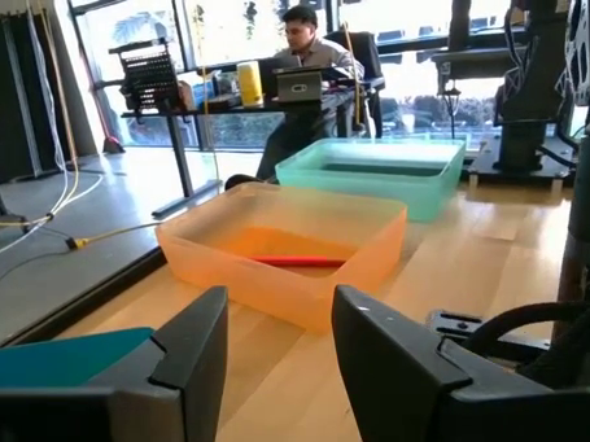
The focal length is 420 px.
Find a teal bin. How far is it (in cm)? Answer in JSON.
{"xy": [346, 160], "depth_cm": 78.3}
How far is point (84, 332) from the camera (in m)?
0.471
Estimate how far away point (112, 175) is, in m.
4.662
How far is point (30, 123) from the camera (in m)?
4.636
